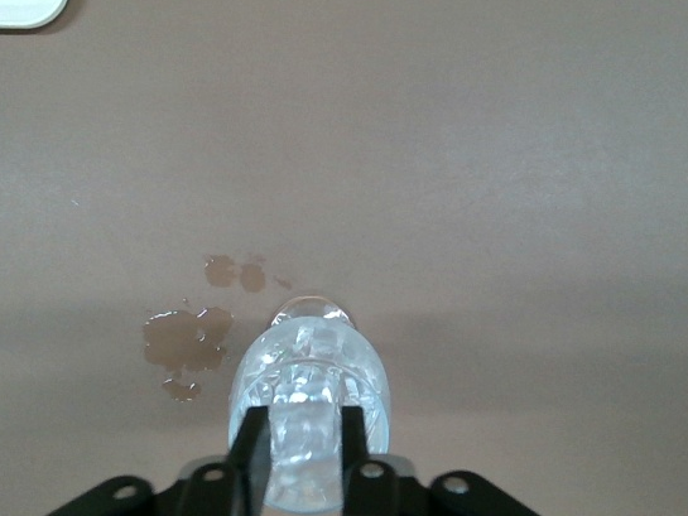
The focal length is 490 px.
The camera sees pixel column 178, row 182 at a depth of 14.7 in.
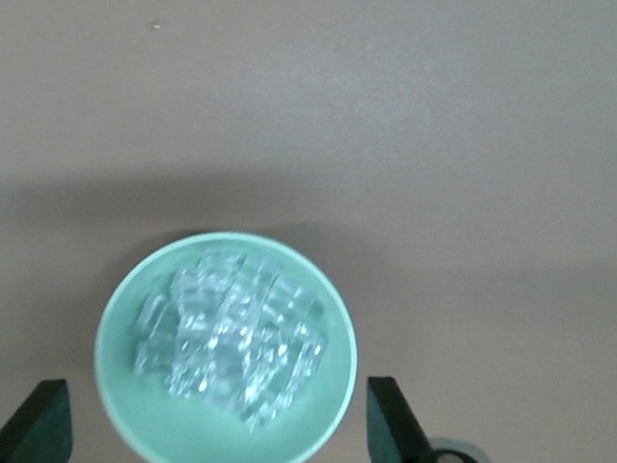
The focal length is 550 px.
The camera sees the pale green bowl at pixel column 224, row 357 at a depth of 12.6 in.
